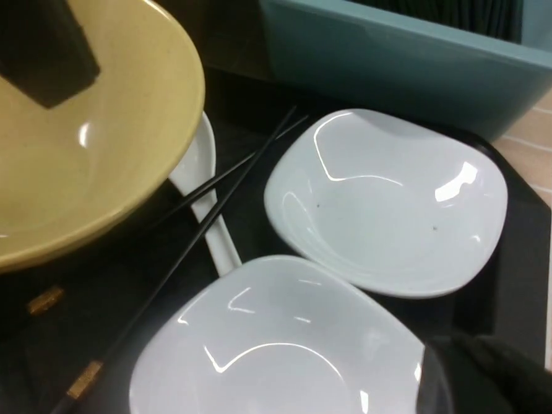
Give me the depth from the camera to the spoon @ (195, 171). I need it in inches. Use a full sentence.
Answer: Along the camera's viewing axis, the spoon @ (195, 171) is 14.7 in out.
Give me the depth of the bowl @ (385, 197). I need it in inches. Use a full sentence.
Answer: Along the camera's viewing axis, the bowl @ (385, 197) is 14.6 in out.
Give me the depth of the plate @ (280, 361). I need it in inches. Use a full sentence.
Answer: Along the camera's viewing axis, the plate @ (280, 361) is 11.6 in out.
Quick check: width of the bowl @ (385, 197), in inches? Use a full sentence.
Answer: The width of the bowl @ (385, 197) is 5.3 in.
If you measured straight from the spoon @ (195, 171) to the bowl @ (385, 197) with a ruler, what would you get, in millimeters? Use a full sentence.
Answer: The actual distance between the spoon @ (195, 171) and the bowl @ (385, 197) is close to 127 mm.
